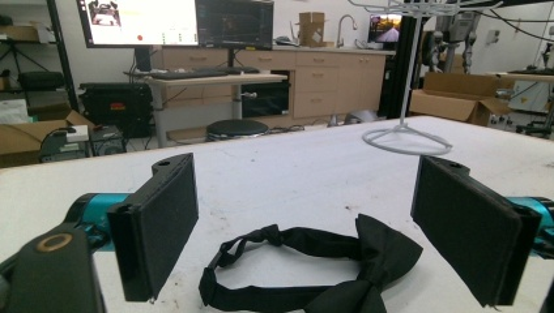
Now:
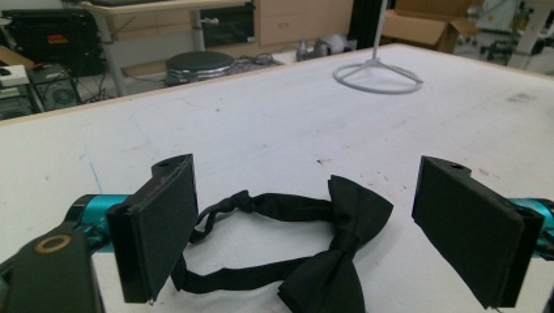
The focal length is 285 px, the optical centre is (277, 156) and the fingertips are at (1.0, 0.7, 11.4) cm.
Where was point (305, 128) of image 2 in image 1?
[334, 179]
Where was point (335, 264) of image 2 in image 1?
[362, 293]
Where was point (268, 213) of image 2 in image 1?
[296, 245]
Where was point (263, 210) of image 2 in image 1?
[291, 243]
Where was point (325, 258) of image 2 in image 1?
[353, 287]
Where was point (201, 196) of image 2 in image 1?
[234, 228]
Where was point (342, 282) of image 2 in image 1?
[369, 312]
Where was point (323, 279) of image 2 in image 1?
[349, 307]
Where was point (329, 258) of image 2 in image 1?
[357, 287]
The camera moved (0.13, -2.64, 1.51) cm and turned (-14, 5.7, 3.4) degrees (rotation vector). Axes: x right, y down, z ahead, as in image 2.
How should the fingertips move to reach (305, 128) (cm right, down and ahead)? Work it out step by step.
Match in image 1: (334, 179)
Lens distortion: small
With the camera's turn undone = (334, 179) rotated by (14, -5.7, -3.4) degrees = (305, 106)
Parallax in y = 106 − 128 = -22 px
Pixels from centre = 106 − 156 = -50 px
Depth = (focal length × move down − pixels from centre × move ahead) / parallax = (285 × (-2.64) − (-50) × 1.51) / (-22) = (-752.4 − (-75.5)) / (-22) = -676.9 / (-22) = 30.8 cm
Right of the camera = (x − centre x) × depth / focal length = (305 − 277) × 30.8 / 285 = 3.0 cm
Down from the camera = (y − centre y) × depth / focal length = (128 − 156) × 30.8 / 285 = -3.0 cm
Offset = (right, down, depth) − fingertips = (3.0, -3.0, 30.8) − (1.0, 0.7, 11.4) = (2.0, -3.7, 19.4) cm
Between the fingers? no
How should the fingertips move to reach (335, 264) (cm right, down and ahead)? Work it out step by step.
Match in image 1: (362, 293)
Lens distortion: small
With the camera's turn undone = (362, 293) rotated by (14, -5.7, -3.4) degrees = (332, 209)
Parallax in y = 209 − 264 = -55 px
Pixels from centre = 209 − 156 = 53 px
Depth = (focal length × move down − pixels from centre × move ahead) / parallax = (285 × (-2.64) − 53 × 1.51) / (-55) = (-752.4 − 80.03) / (-55) = -832.43 / (-55) = 15.1 cm
Right of the camera = (x − centre x) × depth / focal length = (335 − 277) × 15.1 / 285 = 3.1 cm
Down from the camera = (y − centre y) × depth / focal length = (264 − 156) × 15.1 / 285 = 5.7 cm
Offset = (right, down, depth) − fingertips = (3.1, 5.7, 15.1) − (1.0, 0.7, 11.4) = (2.1, 5.0, 3.7) cm
Between the fingers? no
